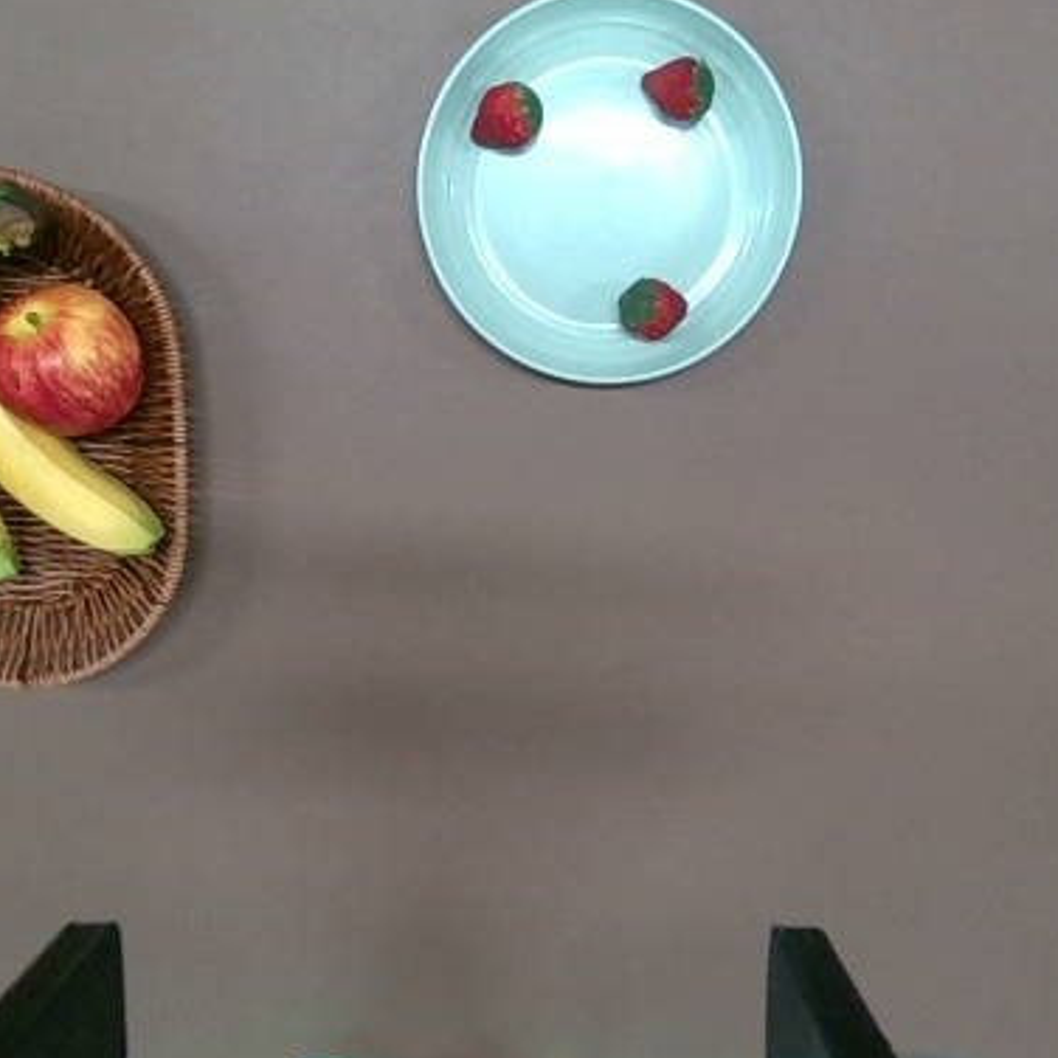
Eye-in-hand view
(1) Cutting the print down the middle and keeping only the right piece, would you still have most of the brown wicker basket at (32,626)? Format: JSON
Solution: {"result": "no"}
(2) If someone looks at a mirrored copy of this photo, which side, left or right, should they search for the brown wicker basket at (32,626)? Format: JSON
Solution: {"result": "right"}
